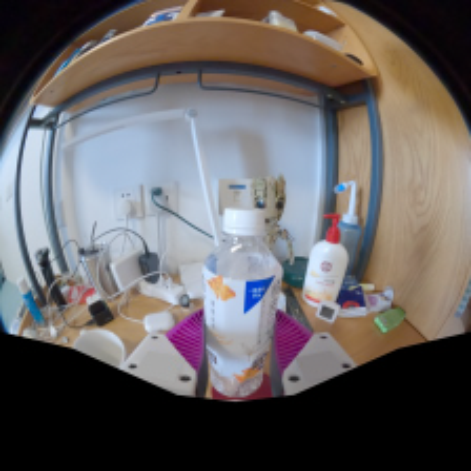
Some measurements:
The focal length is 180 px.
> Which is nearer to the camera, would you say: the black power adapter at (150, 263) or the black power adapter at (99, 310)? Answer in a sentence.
The black power adapter at (99, 310) is the nearer one.
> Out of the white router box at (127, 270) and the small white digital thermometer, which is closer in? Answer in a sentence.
Pretty sure it's the small white digital thermometer.
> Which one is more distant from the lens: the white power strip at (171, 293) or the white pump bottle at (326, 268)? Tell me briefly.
Looks like the white power strip.
